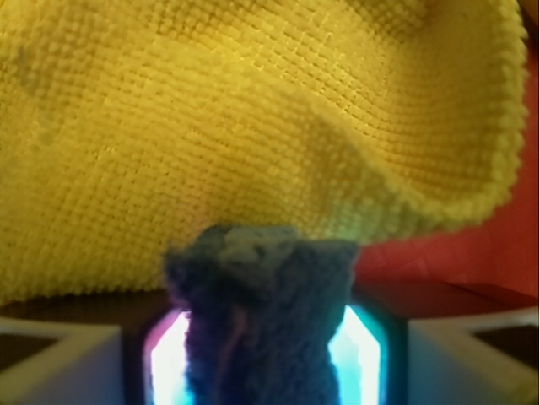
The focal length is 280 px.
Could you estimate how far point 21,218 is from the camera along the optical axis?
0.06 m

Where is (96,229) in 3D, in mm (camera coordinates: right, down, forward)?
(-34, 5, 58)

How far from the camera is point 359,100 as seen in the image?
2.49 inches

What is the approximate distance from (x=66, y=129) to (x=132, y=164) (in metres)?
0.02

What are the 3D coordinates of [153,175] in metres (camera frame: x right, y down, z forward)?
(-0.022, -0.007, 0.059)

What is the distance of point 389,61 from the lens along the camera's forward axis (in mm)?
63

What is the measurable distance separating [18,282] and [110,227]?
23 mm

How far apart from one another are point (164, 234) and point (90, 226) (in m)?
0.01

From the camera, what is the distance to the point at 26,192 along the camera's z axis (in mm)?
55

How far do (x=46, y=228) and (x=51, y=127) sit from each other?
0.02m

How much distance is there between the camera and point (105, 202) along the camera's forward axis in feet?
0.19

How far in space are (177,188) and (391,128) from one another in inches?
2.00

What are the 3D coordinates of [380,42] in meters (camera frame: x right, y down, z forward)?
(0.029, -0.038, 0.062)

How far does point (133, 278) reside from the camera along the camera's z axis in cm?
6.1

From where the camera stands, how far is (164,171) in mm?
60

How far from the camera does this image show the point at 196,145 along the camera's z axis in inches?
2.36

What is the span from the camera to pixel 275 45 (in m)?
0.06
